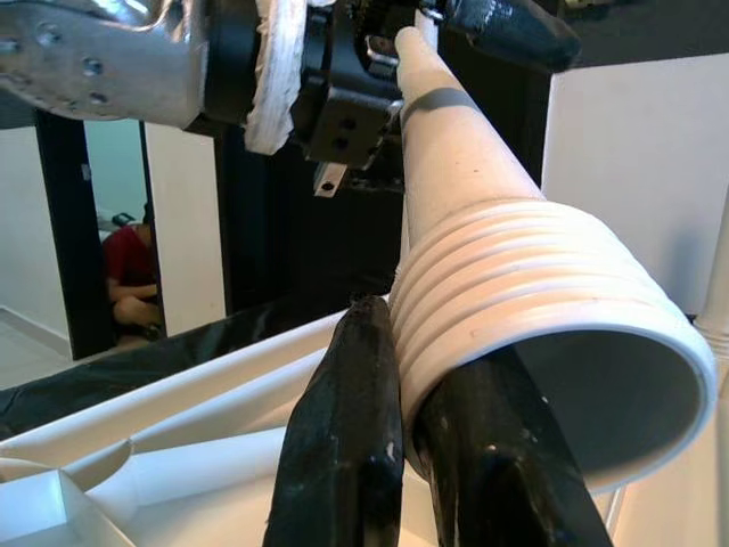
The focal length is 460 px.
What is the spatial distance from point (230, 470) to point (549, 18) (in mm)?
286

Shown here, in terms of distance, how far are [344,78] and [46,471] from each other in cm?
27.2

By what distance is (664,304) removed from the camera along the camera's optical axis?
0.064 m

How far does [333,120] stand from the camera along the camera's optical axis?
168 mm

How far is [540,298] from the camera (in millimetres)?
61

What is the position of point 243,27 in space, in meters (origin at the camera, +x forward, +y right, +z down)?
(0.146, -0.038, -0.075)

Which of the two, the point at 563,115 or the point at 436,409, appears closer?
the point at 436,409

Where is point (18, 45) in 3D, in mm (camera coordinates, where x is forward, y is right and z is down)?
(136, -100, -64)

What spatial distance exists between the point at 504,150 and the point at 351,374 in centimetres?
8.7

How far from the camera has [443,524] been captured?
0.061m

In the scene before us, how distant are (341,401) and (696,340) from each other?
49 millimetres

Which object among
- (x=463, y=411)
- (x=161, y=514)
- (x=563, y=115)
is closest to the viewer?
(x=463, y=411)

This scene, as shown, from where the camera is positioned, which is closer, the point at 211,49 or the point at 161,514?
the point at 211,49

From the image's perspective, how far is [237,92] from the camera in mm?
155

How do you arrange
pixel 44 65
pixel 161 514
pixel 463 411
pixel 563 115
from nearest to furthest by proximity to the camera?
pixel 463 411
pixel 44 65
pixel 161 514
pixel 563 115

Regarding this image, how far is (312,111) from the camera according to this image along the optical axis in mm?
167

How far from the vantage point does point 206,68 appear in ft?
0.496

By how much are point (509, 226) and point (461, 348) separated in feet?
0.075

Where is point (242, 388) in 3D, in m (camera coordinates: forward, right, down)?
(0.374, -0.098, 0.098)

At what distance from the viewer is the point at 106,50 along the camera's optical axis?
5.60 inches

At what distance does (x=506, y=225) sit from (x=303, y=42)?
0.373ft

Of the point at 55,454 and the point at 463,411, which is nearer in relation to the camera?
the point at 463,411

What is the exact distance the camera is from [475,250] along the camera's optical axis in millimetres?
71
